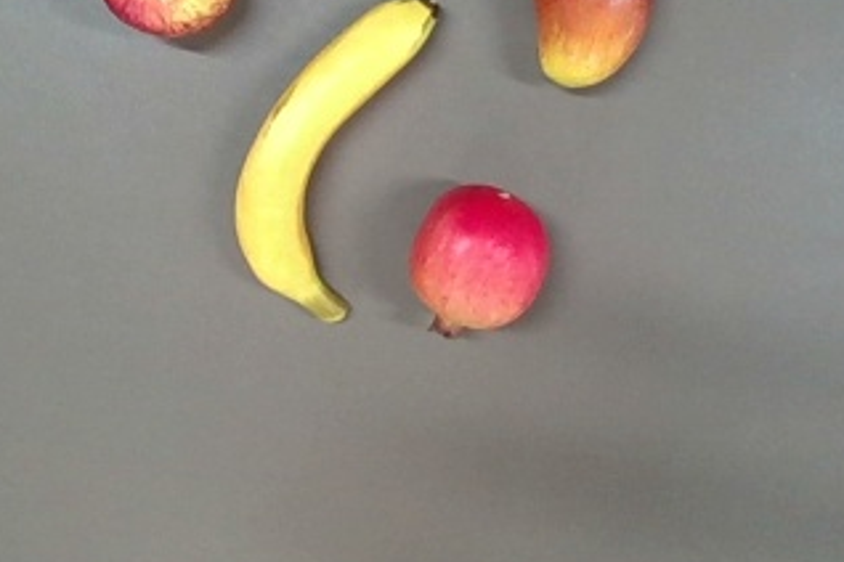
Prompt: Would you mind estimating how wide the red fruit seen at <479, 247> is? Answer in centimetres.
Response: 7.4cm, roughly.

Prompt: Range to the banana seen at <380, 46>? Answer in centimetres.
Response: The camera is 55.9cm from the banana seen at <380, 46>.

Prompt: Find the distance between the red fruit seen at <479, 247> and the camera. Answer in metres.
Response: It's about 0.549m away.

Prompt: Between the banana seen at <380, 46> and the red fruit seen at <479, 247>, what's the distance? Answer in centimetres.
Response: My estimate is 12.3cm.

